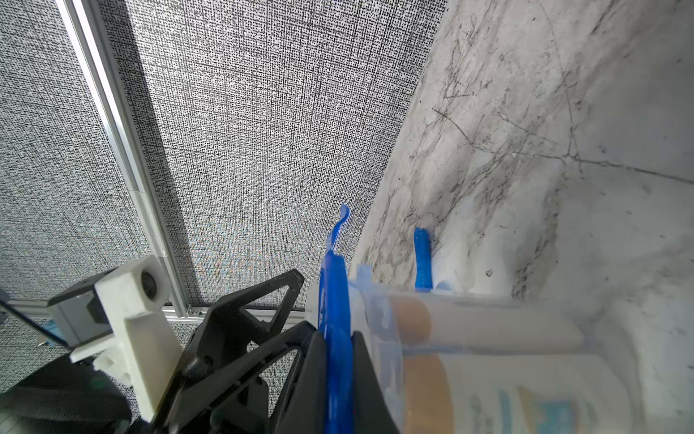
> Please compare pixel (231, 205) and pixel (412, 179) and say which is nearer to the camera.
pixel (412, 179)
> Which object lies further away from the lens, pixel (196, 397) or pixel (419, 203)?
pixel (419, 203)
> Depth to pixel (151, 293), please.
6.1 in
> Can you tell how far pixel (457, 120) is from the camera?
11.3 in
> Give an estimate of the distance between pixel (231, 205) and pixel (200, 264).
9.0 in
> Could you estimate how far pixel (200, 264) is from the camera?
25.9 in
